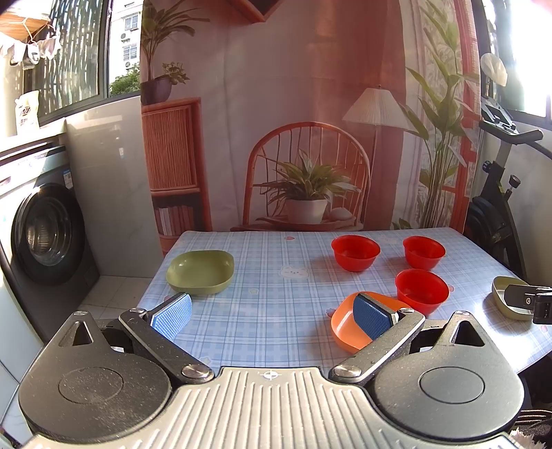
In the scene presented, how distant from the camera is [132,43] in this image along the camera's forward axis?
3.172 feet

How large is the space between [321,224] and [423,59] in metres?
0.720

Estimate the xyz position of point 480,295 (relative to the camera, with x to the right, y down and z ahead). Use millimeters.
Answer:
(499, 147, 452)

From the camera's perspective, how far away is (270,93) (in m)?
0.695

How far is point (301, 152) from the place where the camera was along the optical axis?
0.781 meters

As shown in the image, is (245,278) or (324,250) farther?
(324,250)

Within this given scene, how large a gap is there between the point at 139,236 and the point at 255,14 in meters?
1.205

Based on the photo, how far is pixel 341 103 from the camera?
0.709 meters

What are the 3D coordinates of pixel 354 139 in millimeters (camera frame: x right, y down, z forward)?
(267, -303, 761)

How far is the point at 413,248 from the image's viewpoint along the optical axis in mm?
617

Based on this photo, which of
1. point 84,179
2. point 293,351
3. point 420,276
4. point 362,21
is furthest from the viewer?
point 84,179

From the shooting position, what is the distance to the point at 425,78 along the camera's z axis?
0.655 meters

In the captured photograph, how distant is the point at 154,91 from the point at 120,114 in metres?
0.520

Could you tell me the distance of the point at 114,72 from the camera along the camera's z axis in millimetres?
1038

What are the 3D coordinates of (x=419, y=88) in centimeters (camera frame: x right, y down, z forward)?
(50.8, -49.7, 67.3)

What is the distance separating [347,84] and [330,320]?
2.222ft

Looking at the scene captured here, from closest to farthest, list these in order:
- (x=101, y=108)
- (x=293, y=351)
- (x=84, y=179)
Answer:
(x=293, y=351) → (x=101, y=108) → (x=84, y=179)

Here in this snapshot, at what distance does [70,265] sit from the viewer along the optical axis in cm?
104.0

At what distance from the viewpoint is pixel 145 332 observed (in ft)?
0.254

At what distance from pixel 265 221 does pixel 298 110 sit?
0.382 metres

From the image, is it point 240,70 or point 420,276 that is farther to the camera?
point 240,70

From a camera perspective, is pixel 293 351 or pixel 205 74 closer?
pixel 293 351

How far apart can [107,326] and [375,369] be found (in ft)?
0.315
